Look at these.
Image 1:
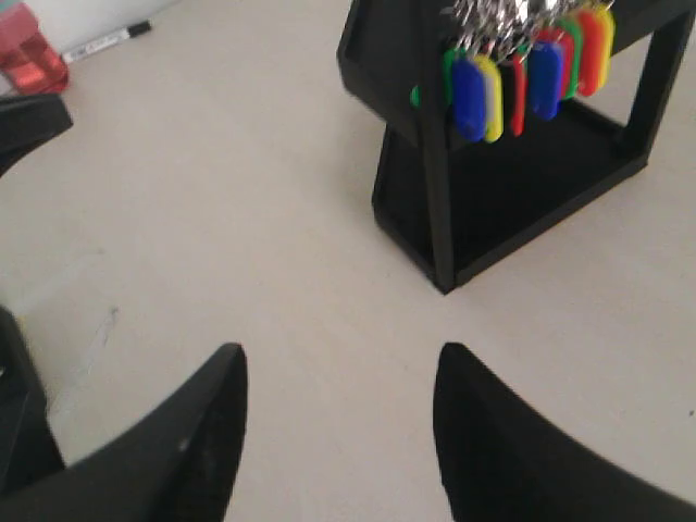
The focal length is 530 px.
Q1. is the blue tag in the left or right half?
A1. right

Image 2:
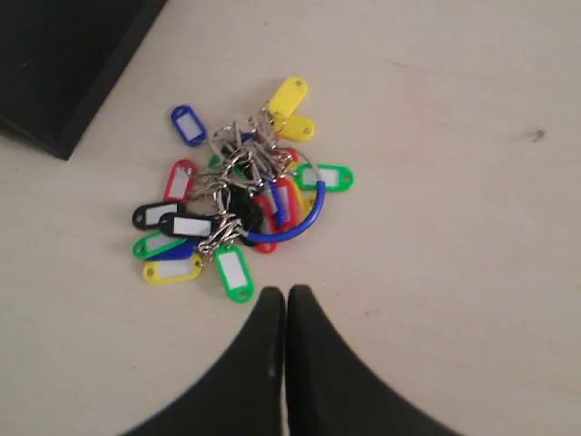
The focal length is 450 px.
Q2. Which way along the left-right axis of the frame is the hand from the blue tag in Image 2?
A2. right

